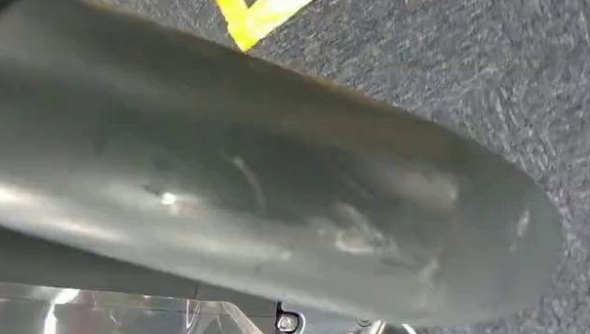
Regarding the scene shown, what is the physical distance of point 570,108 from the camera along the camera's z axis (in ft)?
1.916

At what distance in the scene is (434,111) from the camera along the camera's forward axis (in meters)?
0.692

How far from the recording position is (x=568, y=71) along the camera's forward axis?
0.570 metres

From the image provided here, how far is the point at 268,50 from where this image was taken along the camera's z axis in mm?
827

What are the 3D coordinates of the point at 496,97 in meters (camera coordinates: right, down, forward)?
(0.315, -0.109, 0.632)

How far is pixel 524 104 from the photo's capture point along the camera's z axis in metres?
0.615

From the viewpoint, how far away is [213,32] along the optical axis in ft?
3.043

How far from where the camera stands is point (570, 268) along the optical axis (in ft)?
2.150

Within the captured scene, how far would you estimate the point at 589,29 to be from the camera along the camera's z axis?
0.541 meters

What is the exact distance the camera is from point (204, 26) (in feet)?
3.080
